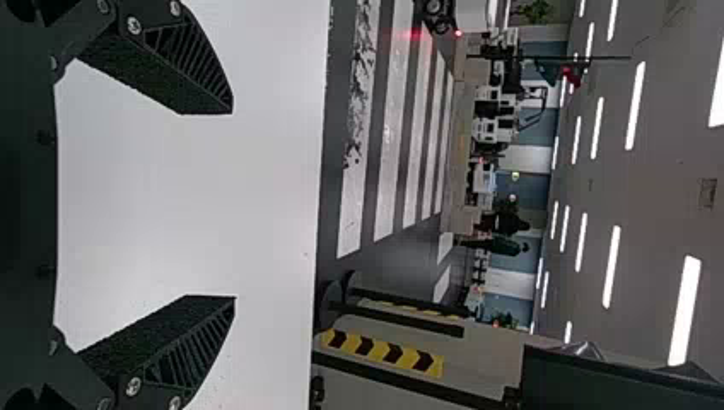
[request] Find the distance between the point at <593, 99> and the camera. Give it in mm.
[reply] 8121 millimeters
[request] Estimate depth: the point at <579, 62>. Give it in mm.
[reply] 5553 millimeters
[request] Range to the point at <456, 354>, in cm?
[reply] 228.1 centimeters
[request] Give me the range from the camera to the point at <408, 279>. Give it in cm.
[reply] 468.2 centimeters
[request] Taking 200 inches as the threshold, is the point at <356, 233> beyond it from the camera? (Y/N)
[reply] N
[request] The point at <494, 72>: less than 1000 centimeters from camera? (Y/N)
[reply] Y
